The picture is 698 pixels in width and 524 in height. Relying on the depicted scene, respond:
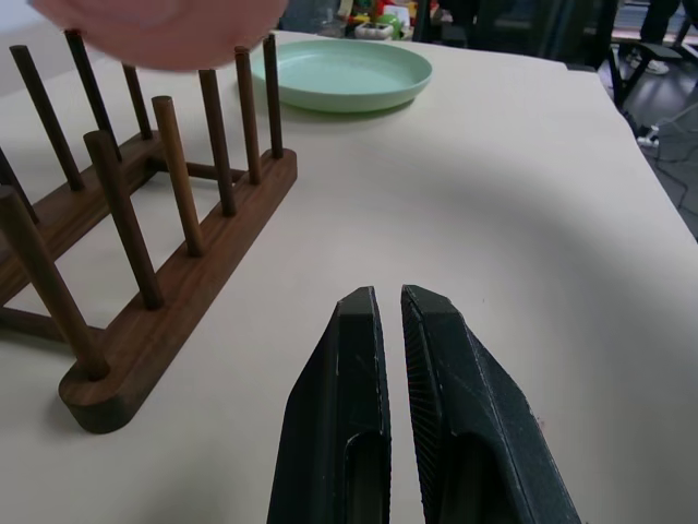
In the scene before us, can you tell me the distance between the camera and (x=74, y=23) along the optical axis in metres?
0.241

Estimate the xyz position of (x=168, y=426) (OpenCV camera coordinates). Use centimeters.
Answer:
(-7.0, 6.3, 16.5)

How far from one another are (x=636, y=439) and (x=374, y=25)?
1.277 metres

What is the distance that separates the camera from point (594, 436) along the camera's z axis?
0.167 m

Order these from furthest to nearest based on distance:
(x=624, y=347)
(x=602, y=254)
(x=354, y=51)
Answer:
(x=354, y=51)
(x=602, y=254)
(x=624, y=347)

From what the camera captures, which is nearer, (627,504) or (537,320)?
(627,504)

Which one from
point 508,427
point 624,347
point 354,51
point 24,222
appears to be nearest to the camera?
point 508,427

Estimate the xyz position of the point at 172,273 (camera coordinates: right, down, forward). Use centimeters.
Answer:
(-8.5, 0.5, 20.6)

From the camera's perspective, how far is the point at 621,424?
17.2 centimetres

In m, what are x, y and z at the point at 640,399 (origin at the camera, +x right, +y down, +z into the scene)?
(0.125, 0.058, 0.182)

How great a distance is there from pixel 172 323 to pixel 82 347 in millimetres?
40

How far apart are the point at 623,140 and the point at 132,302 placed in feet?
1.414

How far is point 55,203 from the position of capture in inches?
9.83

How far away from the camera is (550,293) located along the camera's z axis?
230 mm

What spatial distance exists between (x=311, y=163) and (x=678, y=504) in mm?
286

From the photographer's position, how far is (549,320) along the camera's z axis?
0.705 ft

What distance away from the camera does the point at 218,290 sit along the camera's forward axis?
8.68 inches

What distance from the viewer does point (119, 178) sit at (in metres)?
0.151

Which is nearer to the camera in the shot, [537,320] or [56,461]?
[56,461]

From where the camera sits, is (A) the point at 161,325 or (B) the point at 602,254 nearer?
(A) the point at 161,325

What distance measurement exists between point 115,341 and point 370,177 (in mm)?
207

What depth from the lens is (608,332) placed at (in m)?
0.210

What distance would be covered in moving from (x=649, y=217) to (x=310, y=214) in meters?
0.233
